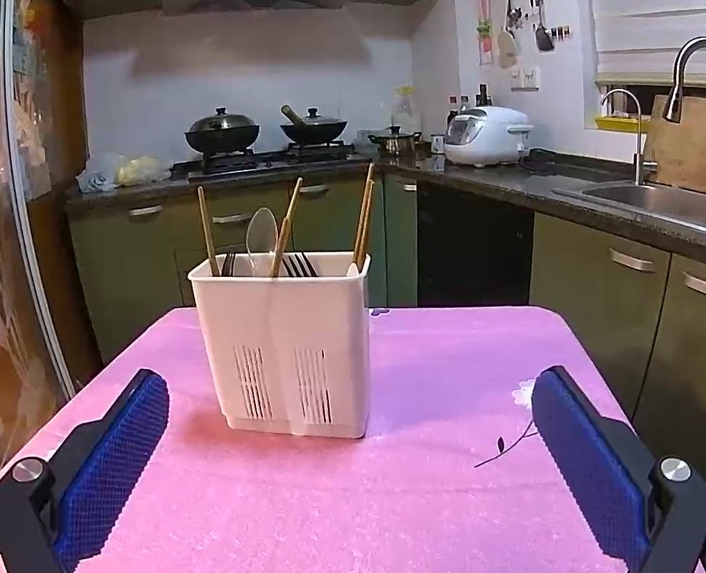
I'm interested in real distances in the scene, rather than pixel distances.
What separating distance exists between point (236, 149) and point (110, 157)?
1.823 feet

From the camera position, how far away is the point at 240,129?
5.633 ft

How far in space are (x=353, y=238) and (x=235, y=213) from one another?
1.659ft

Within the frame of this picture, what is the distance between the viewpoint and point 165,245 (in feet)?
5.274

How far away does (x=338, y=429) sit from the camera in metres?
0.394

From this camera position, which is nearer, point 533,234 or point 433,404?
point 433,404

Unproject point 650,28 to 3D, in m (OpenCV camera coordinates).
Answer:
(1.020, -0.843, 1.087)

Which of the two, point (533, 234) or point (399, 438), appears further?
point (533, 234)

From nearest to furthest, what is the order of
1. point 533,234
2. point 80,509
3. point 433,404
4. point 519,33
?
point 80,509, point 433,404, point 533,234, point 519,33

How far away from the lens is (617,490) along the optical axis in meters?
0.070

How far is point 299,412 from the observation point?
1.281 ft

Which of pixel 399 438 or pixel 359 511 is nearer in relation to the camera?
pixel 359 511

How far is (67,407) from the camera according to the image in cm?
42.5

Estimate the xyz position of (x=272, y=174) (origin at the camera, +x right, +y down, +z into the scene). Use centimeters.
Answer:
(-30.9, -42.6, 166.8)

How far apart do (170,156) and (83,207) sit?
0.660m

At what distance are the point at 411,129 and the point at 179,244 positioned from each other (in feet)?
4.548

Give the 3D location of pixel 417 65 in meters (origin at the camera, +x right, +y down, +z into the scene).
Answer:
(0.361, -1.203, 2.244)

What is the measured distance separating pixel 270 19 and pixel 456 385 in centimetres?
214.8

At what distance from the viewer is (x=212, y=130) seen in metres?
1.663

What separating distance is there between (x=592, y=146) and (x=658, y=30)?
51.4cm

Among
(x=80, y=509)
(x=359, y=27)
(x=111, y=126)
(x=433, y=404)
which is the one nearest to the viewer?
(x=80, y=509)

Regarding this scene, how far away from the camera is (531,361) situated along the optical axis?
49.2 centimetres

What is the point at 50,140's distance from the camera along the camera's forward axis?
4.605 feet
